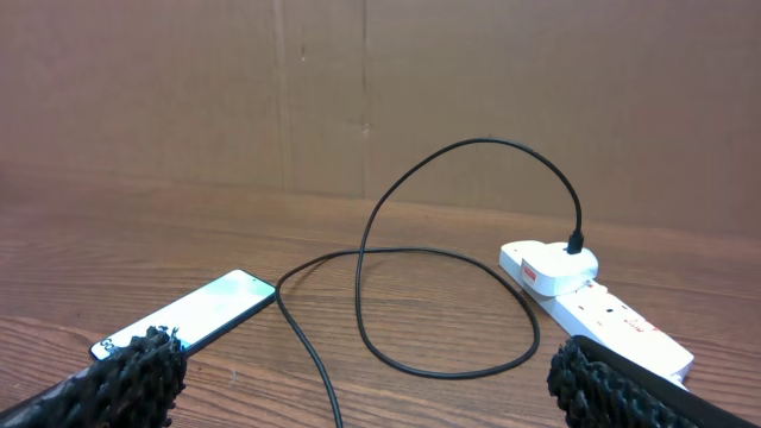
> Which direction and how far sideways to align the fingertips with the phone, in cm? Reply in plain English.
About 17 centimetres to the left, I think.
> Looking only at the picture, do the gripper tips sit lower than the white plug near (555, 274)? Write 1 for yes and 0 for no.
1.
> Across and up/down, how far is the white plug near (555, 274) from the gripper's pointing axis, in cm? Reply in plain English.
Move the gripper 17 centimetres to the right and 13 centimetres down.
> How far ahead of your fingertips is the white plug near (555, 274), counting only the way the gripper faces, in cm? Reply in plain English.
24 centimetres.
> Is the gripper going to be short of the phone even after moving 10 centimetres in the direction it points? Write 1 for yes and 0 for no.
1
